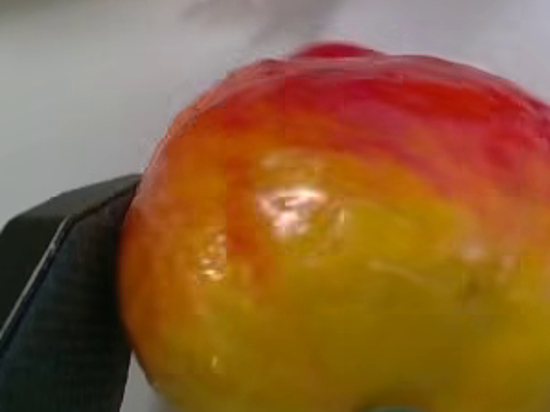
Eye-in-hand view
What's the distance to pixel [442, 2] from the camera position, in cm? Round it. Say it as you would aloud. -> Fifteen centimetres
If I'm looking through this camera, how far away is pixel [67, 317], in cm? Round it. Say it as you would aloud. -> Seven centimetres
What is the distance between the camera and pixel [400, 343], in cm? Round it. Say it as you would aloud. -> Seven centimetres
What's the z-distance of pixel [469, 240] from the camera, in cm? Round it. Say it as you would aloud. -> Seven centimetres
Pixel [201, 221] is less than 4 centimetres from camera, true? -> No
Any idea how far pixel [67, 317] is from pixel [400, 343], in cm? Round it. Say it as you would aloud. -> Three centimetres
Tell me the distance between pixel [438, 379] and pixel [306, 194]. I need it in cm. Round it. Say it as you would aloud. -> Two centimetres
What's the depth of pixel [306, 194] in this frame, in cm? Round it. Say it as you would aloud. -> Seven centimetres
